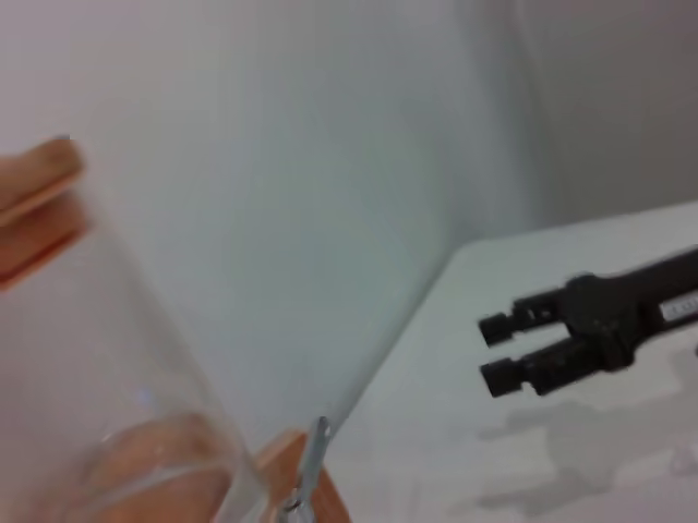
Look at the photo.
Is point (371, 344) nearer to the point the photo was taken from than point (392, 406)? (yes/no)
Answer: no
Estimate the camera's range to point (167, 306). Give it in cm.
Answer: 44.5
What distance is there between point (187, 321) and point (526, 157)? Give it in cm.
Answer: 66.0
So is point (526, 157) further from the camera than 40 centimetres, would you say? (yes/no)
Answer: yes
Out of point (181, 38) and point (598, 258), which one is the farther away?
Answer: point (598, 258)
